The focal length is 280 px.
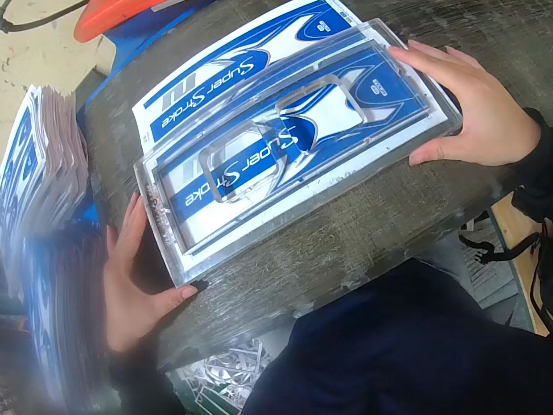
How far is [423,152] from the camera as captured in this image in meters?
0.20

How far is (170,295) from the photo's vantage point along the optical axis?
254mm

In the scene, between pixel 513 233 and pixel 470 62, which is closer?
pixel 470 62

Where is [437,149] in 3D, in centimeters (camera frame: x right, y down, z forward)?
(13.4, -5.2, 20.0)

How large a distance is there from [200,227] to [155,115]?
169 millimetres

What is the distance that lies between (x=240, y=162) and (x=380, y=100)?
15.0 cm

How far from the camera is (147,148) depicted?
0.31 meters

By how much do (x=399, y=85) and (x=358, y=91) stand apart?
0.141ft

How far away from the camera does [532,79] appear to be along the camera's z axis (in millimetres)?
193

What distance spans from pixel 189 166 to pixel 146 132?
0.10 meters

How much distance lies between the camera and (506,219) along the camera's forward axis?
0.46 m

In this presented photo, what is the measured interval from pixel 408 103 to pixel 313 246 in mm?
166

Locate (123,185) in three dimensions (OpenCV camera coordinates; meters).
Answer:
(-0.204, -0.030, 0.320)

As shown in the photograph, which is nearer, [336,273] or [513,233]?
[336,273]

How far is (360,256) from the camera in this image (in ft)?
0.77

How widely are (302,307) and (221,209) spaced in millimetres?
121

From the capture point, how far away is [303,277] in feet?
0.81

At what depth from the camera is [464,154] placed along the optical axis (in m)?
0.19

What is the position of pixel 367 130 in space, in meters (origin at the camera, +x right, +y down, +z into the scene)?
(0.081, -0.072, 0.234)

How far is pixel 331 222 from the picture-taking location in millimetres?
246
